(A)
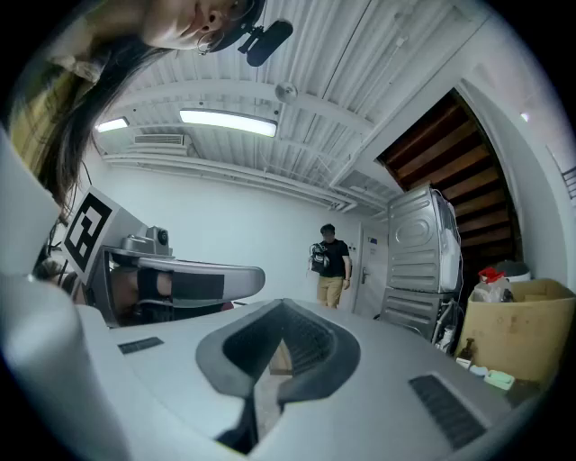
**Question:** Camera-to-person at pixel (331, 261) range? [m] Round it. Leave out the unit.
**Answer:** 1.8

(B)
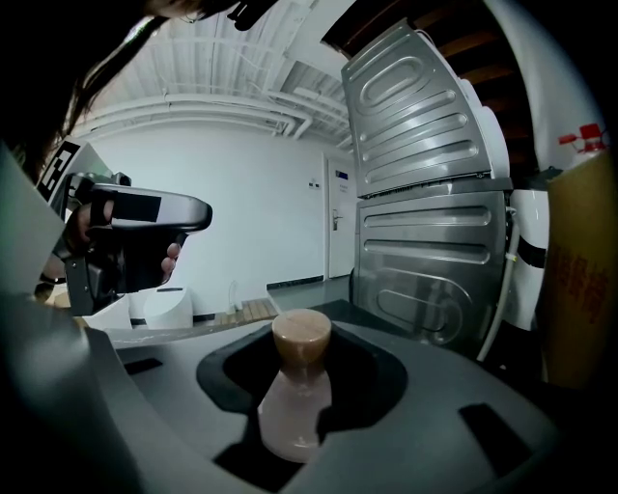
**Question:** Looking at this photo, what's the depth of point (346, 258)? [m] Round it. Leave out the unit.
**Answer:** 2.4

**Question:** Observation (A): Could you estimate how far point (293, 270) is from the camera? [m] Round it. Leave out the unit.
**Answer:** 2.3

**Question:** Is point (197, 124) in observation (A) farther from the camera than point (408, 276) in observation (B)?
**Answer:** yep

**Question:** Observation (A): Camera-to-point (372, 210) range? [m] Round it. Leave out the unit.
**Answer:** 2.9

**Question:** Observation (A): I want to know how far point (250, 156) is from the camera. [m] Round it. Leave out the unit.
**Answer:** 2.1

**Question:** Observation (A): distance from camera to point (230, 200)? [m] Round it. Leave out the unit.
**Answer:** 2.3

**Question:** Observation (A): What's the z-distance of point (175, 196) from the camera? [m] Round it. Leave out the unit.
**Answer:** 2.1

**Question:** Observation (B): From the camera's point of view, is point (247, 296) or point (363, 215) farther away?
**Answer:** point (247, 296)

